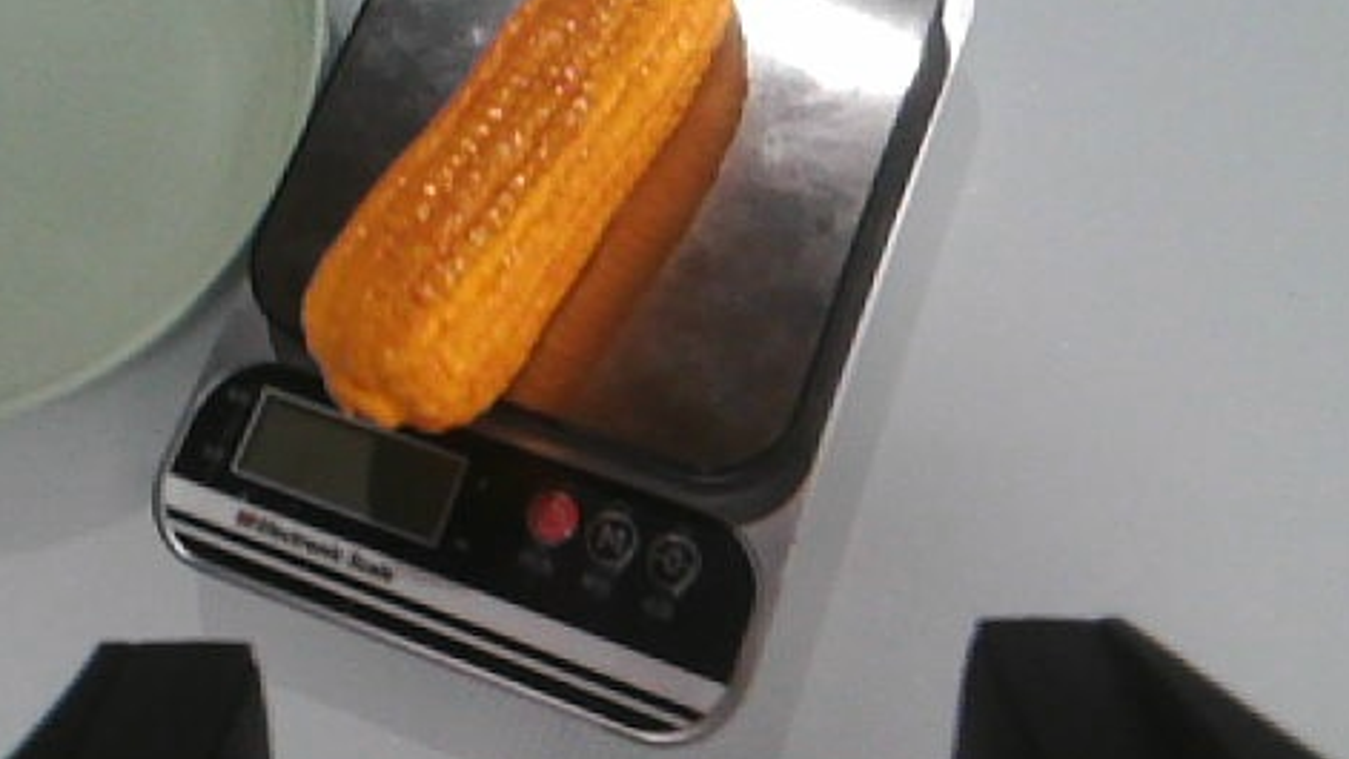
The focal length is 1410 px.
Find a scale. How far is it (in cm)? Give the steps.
Pixel: (582, 548)
Edge pixels: (296, 149), (847, 362)
Apparent size = sqrt((847 - 296)^2 + (362 - 149)^2) = 591 px
Actual size: about 14.1 cm
Distance from the camera = focal length * actual size / apparent size = 1410 * 14.1 / 591 = 33.6 cm
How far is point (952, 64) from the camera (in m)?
0.336
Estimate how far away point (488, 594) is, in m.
0.314
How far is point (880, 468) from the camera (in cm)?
33.2
